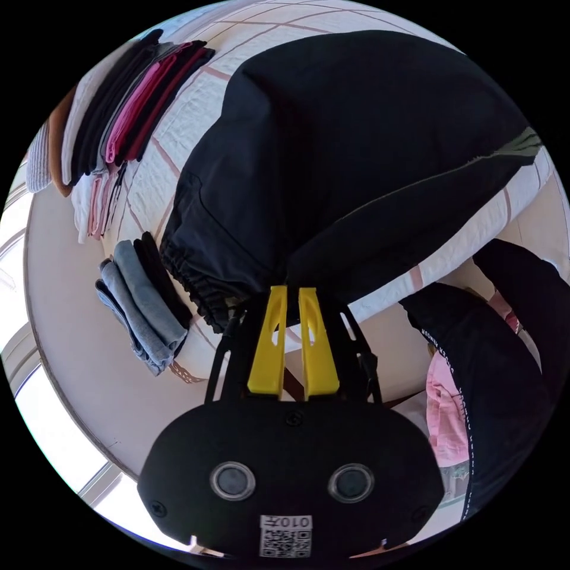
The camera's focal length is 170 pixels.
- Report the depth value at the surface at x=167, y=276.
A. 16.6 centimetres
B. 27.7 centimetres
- B
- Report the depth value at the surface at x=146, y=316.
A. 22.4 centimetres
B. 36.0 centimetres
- A
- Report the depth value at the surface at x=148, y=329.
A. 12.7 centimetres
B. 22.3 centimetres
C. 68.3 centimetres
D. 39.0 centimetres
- B
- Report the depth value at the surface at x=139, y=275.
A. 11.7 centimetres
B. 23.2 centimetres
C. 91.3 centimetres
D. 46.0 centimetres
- B
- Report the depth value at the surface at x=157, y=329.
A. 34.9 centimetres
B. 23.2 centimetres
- B
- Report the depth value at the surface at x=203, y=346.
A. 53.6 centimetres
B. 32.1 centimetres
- B
